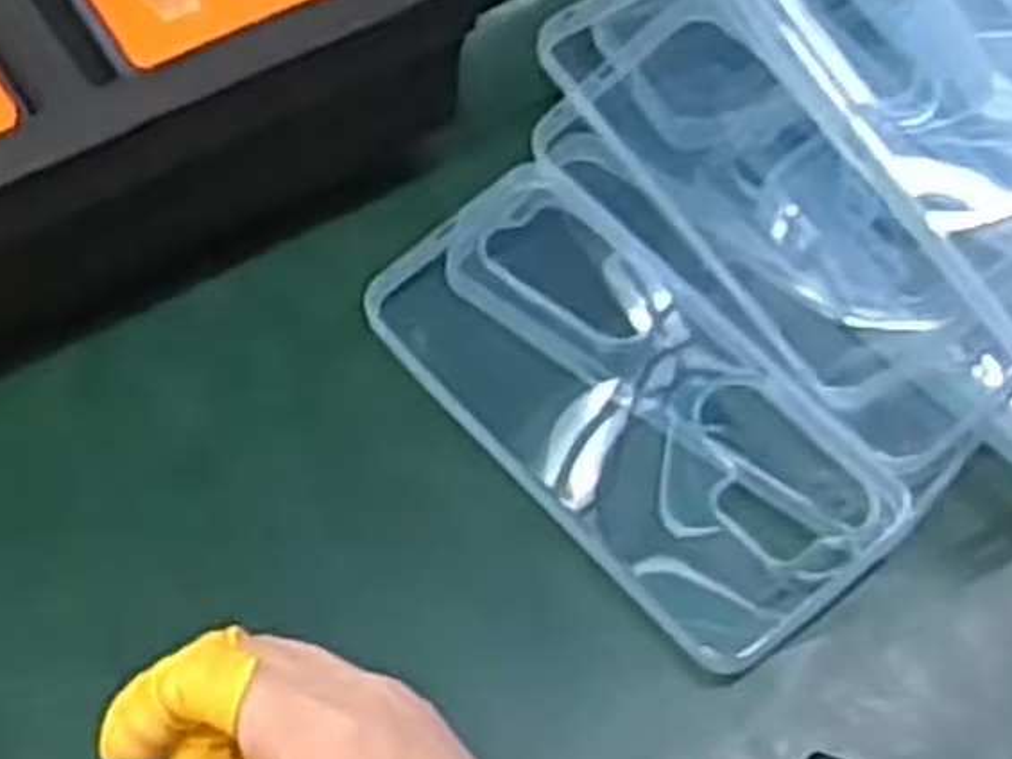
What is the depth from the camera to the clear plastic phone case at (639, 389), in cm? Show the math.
Edge pixels: (447, 221), (835, 605)
True size parallel to the image plane ~ 17.2 cm
Size in pixels = sqrt((835 - 447)**2 + (605 - 221)**2) = 546 px
Focal length ~ 1430 px
Distance from the camera = focal length * true size / size in pixels = 1430 * 17.2 / 546 = 45.0 cm
